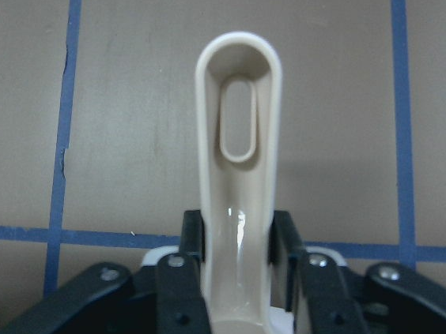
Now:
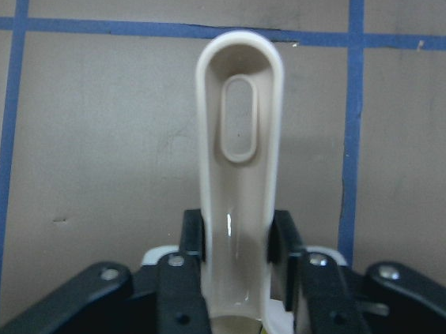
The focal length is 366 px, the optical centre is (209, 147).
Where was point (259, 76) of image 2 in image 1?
moved
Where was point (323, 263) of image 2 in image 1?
on the gripper
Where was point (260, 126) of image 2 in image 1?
moved
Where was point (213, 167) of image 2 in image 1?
moved
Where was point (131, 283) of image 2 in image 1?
on the gripper
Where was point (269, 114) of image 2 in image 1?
moved
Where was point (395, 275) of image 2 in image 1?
on the gripper
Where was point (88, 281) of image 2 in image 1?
on the gripper
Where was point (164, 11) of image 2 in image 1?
out of view
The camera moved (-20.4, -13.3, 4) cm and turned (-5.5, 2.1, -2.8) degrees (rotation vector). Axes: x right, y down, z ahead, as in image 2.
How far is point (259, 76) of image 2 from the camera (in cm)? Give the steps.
Match in image 1: it moved, so can't triangulate
Estimated depth: about 15.5 cm
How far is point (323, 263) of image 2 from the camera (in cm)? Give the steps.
Match in image 1: it moves with the camera, so can't triangulate
Estimated depth: about 10.4 cm
